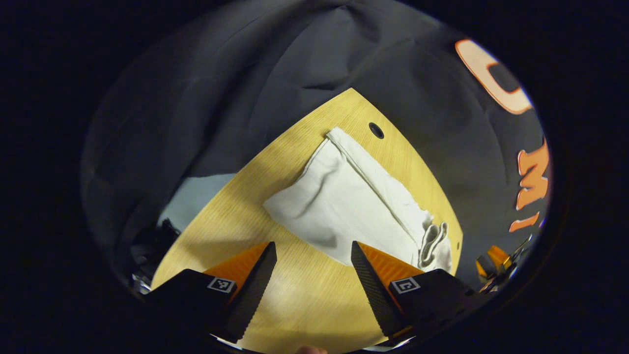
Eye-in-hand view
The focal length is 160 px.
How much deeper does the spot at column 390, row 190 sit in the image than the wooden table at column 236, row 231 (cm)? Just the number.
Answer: 16.0
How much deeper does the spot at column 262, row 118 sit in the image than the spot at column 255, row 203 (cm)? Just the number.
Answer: 25.6
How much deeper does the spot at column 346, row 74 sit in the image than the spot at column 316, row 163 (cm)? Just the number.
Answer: 11.3
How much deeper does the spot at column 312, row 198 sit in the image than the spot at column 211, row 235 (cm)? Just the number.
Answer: 6.9
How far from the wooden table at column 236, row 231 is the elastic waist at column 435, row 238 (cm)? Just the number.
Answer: 46.3
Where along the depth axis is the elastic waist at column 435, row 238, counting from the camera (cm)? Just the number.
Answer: 30.9
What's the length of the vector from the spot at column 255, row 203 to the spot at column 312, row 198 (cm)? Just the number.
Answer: 7.2
